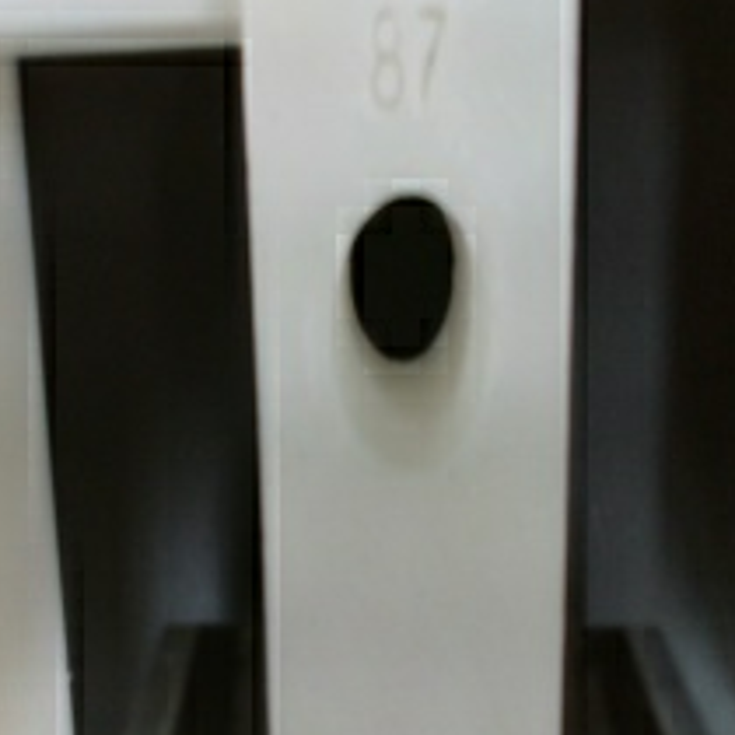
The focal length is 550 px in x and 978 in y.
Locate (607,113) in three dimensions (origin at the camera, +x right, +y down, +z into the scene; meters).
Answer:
(0.035, -0.021, 0.080)

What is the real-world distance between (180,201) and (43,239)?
0.02m

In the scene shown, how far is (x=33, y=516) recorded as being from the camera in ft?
0.28

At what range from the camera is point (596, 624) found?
0.284ft

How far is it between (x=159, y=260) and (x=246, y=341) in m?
0.01

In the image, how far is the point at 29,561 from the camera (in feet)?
0.28

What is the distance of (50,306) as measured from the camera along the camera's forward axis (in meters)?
0.09

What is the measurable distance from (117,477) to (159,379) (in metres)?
0.01

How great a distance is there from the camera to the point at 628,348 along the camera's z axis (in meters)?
0.08

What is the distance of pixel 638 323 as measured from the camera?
83 millimetres

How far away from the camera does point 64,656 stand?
0.09 meters

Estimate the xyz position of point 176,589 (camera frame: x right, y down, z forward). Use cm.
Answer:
(-3.1, 2.0, 9.0)

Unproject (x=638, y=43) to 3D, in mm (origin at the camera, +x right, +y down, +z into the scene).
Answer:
(39, -26, 79)

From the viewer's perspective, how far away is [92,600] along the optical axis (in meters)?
0.09

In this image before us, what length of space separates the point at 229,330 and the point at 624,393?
0.06 metres

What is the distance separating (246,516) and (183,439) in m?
0.01

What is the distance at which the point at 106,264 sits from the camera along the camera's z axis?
8.4cm

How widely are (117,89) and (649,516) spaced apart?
8.8 cm
